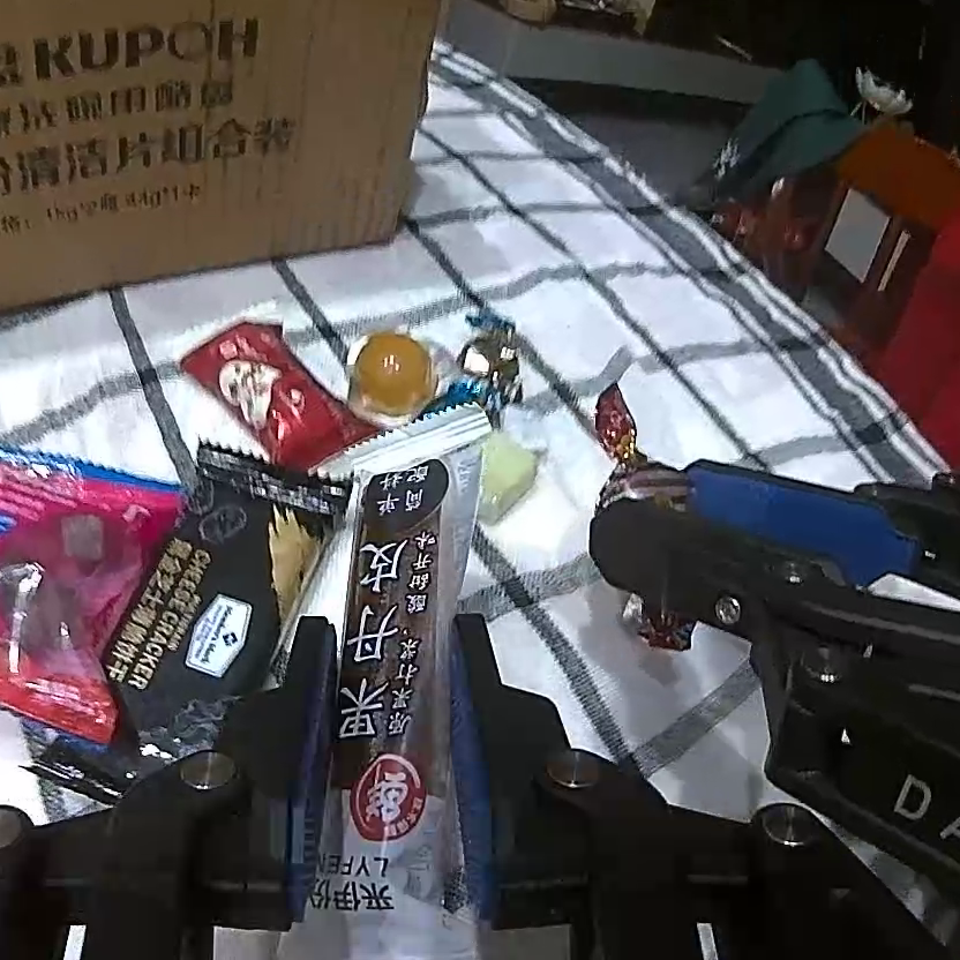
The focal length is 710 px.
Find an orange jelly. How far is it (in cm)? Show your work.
Pixel: (390, 370)
Endpoints: (349, 378), (439, 378)
Size in the image = 439 - 349 = 90 px
Real size ~ 2.6 cm
Depth = focal length * real size / size in the image = 710 * 2.6 / 90 = 20.5 cm
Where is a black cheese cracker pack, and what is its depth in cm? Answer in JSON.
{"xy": [225, 597], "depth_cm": 15.3}
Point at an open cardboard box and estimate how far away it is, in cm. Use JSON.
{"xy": [73, 124], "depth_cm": 17.4}
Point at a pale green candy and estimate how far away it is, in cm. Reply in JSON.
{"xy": [510, 473], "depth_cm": 19.9}
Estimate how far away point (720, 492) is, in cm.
14.7
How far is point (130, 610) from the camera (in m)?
0.148
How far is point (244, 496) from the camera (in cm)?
17.0
